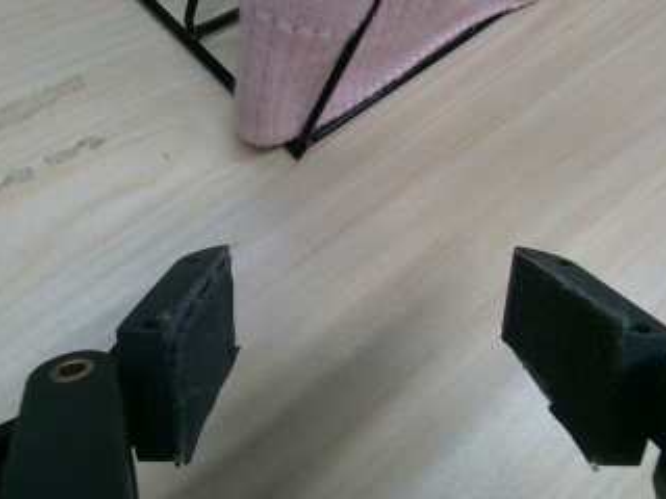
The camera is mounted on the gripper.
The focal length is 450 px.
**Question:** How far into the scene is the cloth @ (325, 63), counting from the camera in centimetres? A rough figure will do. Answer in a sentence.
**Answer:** The distance between the camera and the cloth @ (325, 63) comes out to 13 cm.

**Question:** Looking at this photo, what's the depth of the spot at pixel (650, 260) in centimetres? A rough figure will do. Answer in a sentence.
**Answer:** The scene depth at the spot at pixel (650, 260) is 16 cm.

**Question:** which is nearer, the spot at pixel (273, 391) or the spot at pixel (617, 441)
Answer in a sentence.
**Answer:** From the camera's viewpoint, the closer of the spot at pixel (273, 391) and the spot at pixel (617, 441) is the spot at pixel (617, 441).

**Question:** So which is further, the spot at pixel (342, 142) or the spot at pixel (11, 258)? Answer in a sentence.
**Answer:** Measured from the camera, the farther of the spot at pixel (342, 142) and the spot at pixel (11, 258) is the spot at pixel (342, 142).

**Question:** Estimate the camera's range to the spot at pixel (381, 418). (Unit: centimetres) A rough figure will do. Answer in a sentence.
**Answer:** The range from the camera to the spot at pixel (381, 418) is 13 cm.

